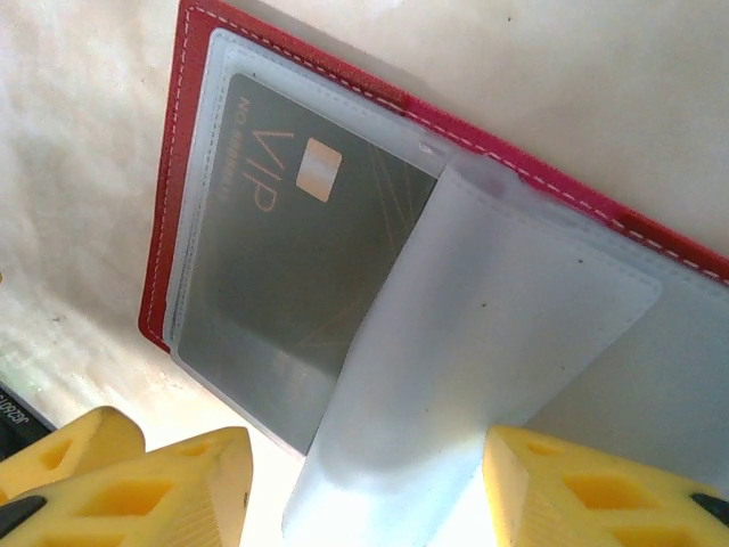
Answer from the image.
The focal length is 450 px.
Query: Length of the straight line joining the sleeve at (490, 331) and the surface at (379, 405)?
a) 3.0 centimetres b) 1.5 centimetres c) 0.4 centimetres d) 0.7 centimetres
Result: a) 3.0 centimetres
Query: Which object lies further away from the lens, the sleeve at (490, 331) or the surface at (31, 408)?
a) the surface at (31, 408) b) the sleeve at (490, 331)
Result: a) the surface at (31, 408)
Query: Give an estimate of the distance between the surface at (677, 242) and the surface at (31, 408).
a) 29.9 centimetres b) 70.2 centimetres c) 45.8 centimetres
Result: a) 29.9 centimetres
